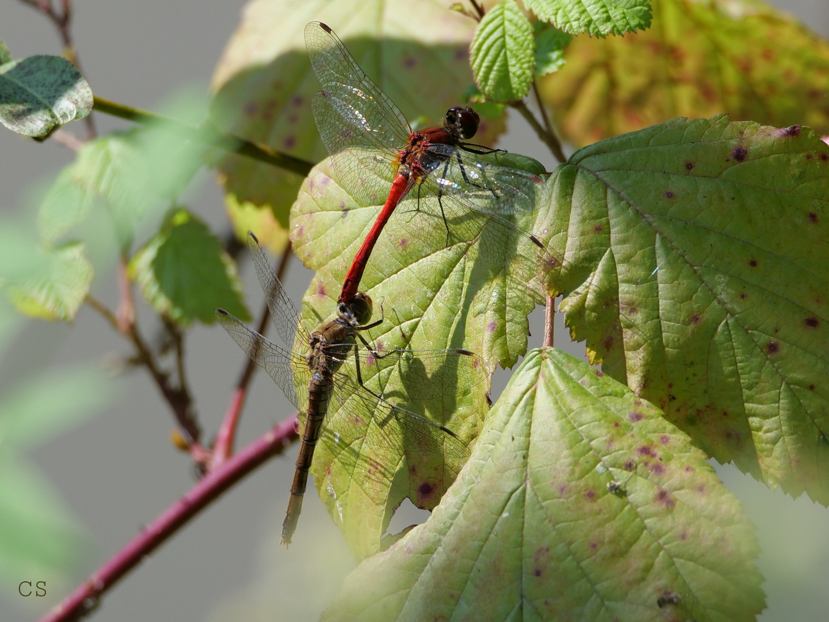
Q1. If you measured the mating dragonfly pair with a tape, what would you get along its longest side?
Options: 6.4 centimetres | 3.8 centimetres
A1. 6.4 centimetres

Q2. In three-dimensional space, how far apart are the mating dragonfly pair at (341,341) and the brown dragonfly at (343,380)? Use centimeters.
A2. 0.6 centimetres

